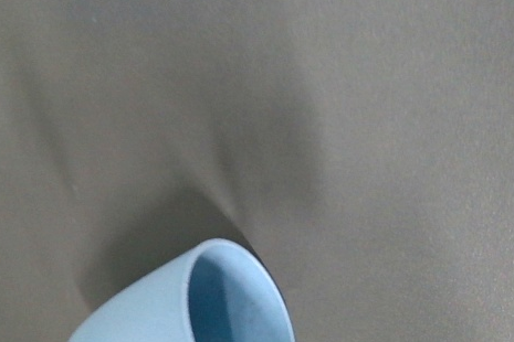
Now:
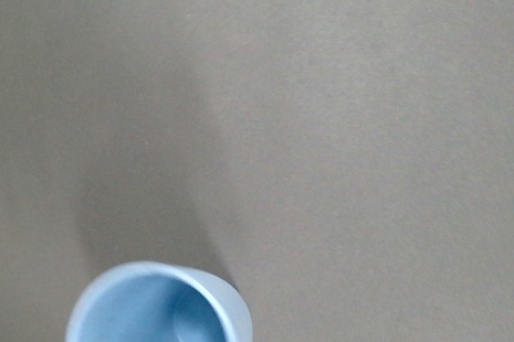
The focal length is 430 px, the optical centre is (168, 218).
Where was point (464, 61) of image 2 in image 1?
[483, 88]
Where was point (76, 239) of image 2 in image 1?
[27, 282]
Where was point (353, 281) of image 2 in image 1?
out of view
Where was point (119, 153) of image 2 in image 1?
[49, 195]
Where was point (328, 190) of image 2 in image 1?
[283, 256]
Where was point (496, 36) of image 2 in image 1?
out of view
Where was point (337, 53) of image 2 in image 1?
[294, 72]
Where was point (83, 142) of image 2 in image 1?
[10, 180]
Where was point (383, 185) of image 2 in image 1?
[350, 257]
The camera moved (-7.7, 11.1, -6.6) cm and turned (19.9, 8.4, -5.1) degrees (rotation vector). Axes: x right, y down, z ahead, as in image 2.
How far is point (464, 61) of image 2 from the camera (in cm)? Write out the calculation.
Same point in image 1: (483, 88)
Lens distortion: small
Corrected for the turn = (483, 88) rotated by (-19.9, -8.4, 5.1) degrees = (390, 268)
Parallax in y = 268 - 61 = 207 px
Pixels from centre = 268 - 218 = 50 px
Depth = (focal length * move down - pixels from centre * move ahead) / parallax = (430 * 11.1 - 50 * (-6.6)) / 207 = (4773 - (-330)) / 207 = 5103 / 207 = 24.7 cm
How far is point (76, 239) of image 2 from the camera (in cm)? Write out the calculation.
Same point in image 1: (27, 282)
Lens distortion: small
Corrected for the turn = (27, 282) rotated by (-19.9, -8.4, 5.1) degrees = (-84, 442)
Parallax in y = 442 - 239 = 203 px
Pixels from centre = 442 - 218 = 224 px
Depth = (focal length * move down - pixels from centre * move ahead) / parallax = (430 * 11.1 - 224 * (-6.6)) / 203 = (4773 - (-1478.4)) / 203 = 6251.4 / 203 = 30.8 cm
